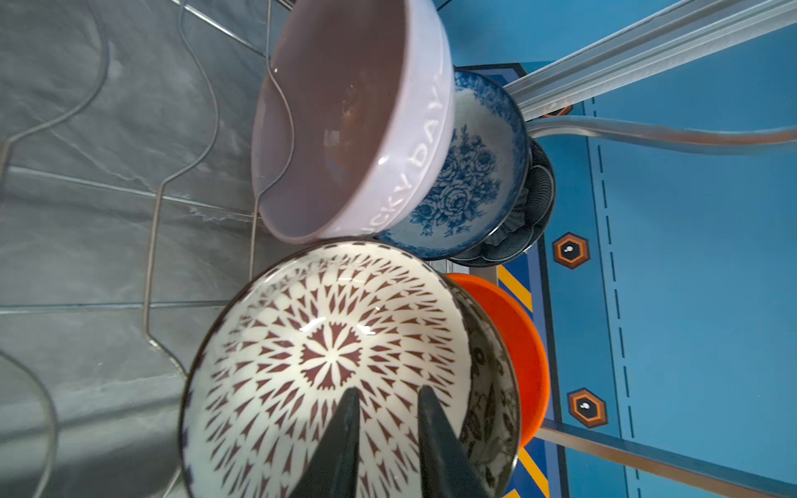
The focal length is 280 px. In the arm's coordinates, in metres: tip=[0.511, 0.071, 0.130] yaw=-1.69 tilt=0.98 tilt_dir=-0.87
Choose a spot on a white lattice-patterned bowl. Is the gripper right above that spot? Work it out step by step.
White lattice-patterned bowl: pixel (301, 345)
Spot straight below the gripper: (296, 368)
Gap right in the image ≈ 0.001 m
Gap up in the image ≈ 0.010 m
Image right, in the arm's axes = (cos(yaw), sin(yaw)) = (cos(-1.69), sin(-1.69)) = (-0.119, -0.993)
Image up, in the arm's axes = (-sin(yaw), cos(yaw)) = (0.993, -0.119)
Move = gap right × image right + gap up × image up = 0.001 × (-0.119, -0.993) + 0.010 × (0.993, -0.119) = (0.010, -0.002) m
Target = tip + move = (0.511, 0.071) + (0.010, -0.002) = (0.521, 0.069) m
Distance to move = √(0.010² + (-0.002)²) = 0.010 m
Lined up (within 0.02 m)? 0.010 < 0.02, so yes
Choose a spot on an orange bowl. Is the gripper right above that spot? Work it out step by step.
Orange bowl: pixel (521, 345)
Spot straight below the gripper: (296, 368)
Gap right in the image ≈ 0.121 m
Gap up in the image ≈ 0.005 m
Image right, in the arm's axes = (cos(yaw), sin(yaw)) = (cos(-1.69), sin(-1.69)) = (-0.119, -0.993)
Image up, in the arm's axes = (-sin(yaw), cos(yaw)) = (0.993, -0.119)
Move = gap right × image right + gap up × image up = 0.121 × (-0.119, -0.993) + 0.005 × (0.993, -0.119) = (-0.009, -0.121) m
Target = tip + move = (0.511, 0.071) + (-0.009, -0.121) = (0.502, -0.050) m
Distance to move = √((-0.009)² + (-0.121)²) = 0.121 m
Lined up (within 0.02 m)? 0.121 ≥ 0.02, so no
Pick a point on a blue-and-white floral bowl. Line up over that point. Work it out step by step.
Blue-and-white floral bowl: pixel (474, 181)
Spot straight below the gripper: (296, 368)
Gap right in the image ≈ 0.112 m
Gap up in the image ≈ 0.115 m
Image right, in the arm's axes = (cos(yaw), sin(yaw)) = (cos(-1.69), sin(-1.69)) = (-0.119, -0.993)
Image up, in the arm's axes = (-sin(yaw), cos(yaw)) = (0.993, -0.119)
Move = gap right × image right + gap up × image up = 0.112 × (-0.119, -0.993) + 0.115 × (0.993, -0.119) = (0.101, -0.125) m
Target = tip + move = (0.511, 0.071) + (0.101, -0.125) = (0.612, -0.054) m
Distance to move = √(0.101² + (-0.125)²) = 0.161 m
Lined up before the move (within 0.02 m)? 0.161 ≥ 0.02, so no
